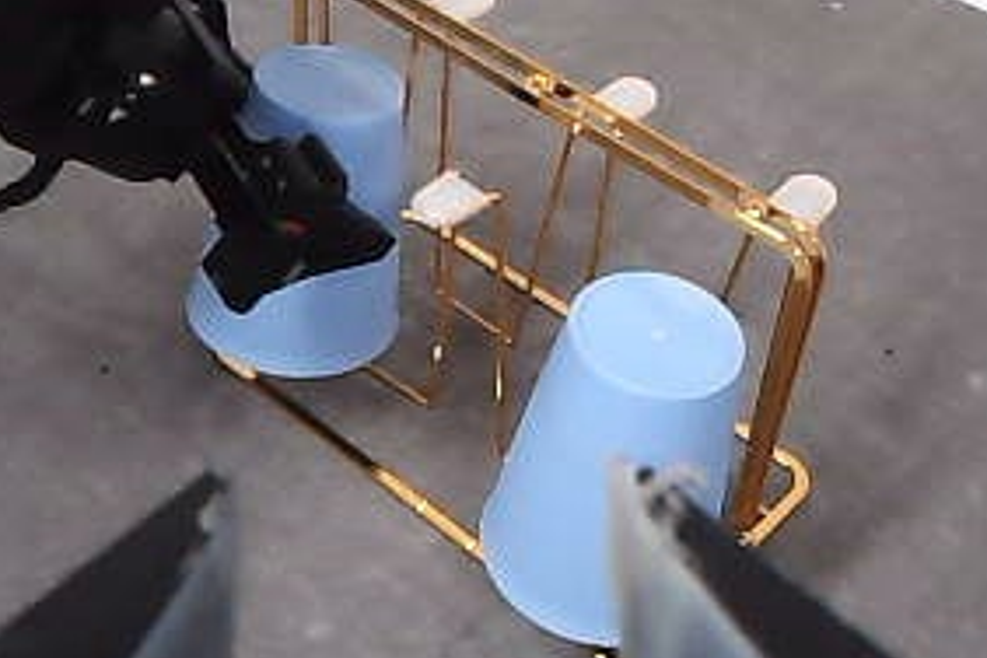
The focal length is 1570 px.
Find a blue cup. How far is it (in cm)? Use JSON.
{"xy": [642, 376], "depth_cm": 47.1}
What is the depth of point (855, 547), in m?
0.610
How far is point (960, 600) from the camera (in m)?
0.596
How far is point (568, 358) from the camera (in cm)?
48.5
